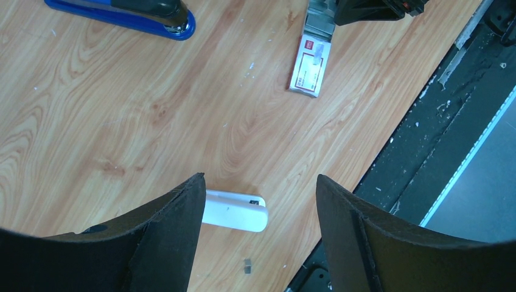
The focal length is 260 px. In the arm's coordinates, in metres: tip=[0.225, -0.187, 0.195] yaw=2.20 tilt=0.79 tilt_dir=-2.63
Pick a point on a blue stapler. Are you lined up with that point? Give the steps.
Blue stapler: pixel (162, 17)
Where the gripper would land if lowered vertically: (242, 145)
Error right in the image ~ -0.080 m
Error up in the image ~ 0.129 m
Image right, in the arm's axes = (cos(yaw), sin(yaw)) = (cos(2.20), sin(2.20)) = (-0.589, 0.808)
Image up, in the arm's axes = (-sin(yaw), cos(yaw)) = (-0.808, -0.589)
Move = error right * image right + error up * image up = -0.080 * (-0.589, 0.808) + 0.129 * (-0.808, -0.589) = (-0.057, -0.141) m
New position = tip + move = (0.225, -0.187) + (-0.057, -0.141) = (0.168, -0.328) m
Distance to move = sqrt((-0.057)**2 + (-0.141)**2) = 0.152 m
Lined up (within 0.02 m)? 0.152 >= 0.02, so no
